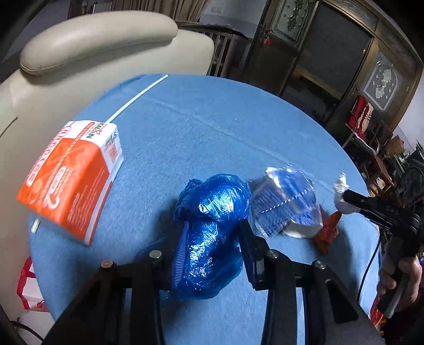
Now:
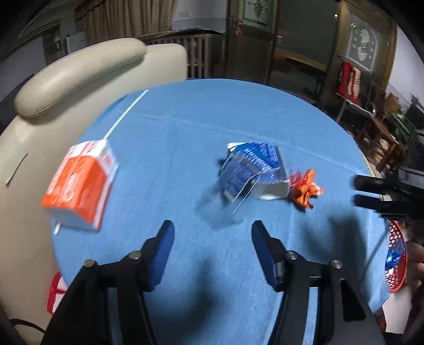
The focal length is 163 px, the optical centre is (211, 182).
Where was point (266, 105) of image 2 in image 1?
[291, 126]
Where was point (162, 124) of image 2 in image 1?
[183, 119]
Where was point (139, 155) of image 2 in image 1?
[152, 153]
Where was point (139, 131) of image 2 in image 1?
[153, 121]
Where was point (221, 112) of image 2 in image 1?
[248, 122]
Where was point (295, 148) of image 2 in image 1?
[318, 181]
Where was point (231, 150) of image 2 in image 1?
[269, 175]
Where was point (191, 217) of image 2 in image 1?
hidden
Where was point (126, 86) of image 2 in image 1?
[145, 66]
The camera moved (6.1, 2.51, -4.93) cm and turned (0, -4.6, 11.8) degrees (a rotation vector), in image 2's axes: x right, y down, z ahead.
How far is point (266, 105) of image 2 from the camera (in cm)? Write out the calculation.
Same point in image 1: (291, 126)
Lens distortion: too large to triangulate
Estimated depth: about 46.0 cm
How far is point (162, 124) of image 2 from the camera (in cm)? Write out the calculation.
Same point in image 1: (183, 119)
Lens distortion: too large to triangulate
Estimated depth: about 37.0 cm
